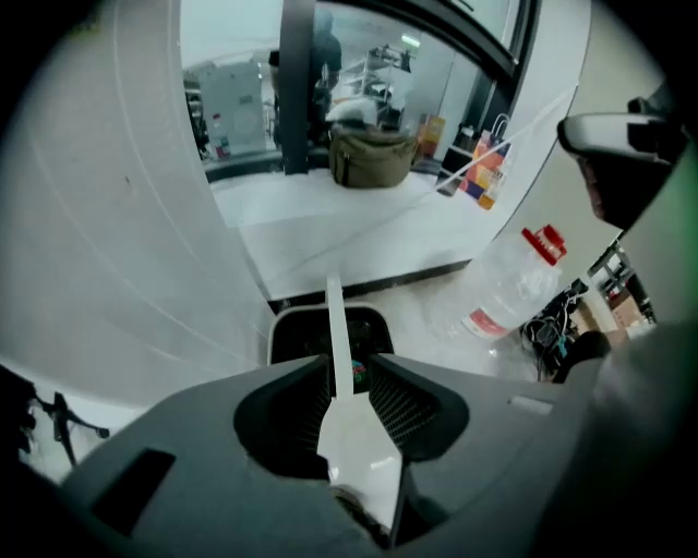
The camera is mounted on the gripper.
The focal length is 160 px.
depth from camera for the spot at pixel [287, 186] 0.418 m
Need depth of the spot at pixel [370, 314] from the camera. 0.408 m
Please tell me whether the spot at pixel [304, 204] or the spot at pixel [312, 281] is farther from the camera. the spot at pixel [312, 281]
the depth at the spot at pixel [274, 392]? 0.060 m
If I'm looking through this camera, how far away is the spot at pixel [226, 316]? 0.221 m
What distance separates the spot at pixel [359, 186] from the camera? 0.439 m
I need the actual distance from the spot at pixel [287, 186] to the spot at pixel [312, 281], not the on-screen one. 0.296 m
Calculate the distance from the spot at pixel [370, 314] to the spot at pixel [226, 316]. 0.311 m
